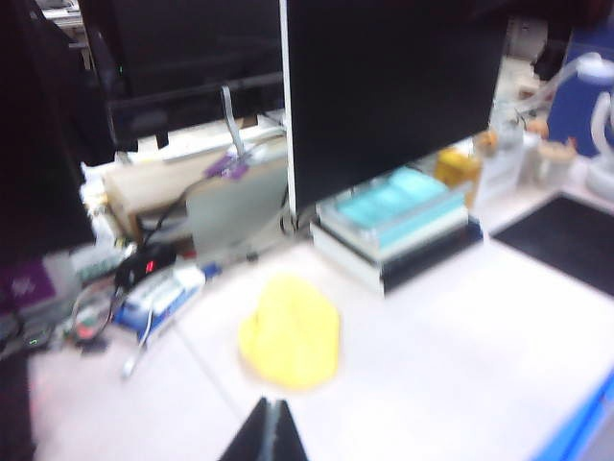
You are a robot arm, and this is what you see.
| the point at (424, 49) depth (from camera) | 713 mm |
| viewer distance to the rag | 654 mm |
| the point at (180, 361) camera range | 673 mm |
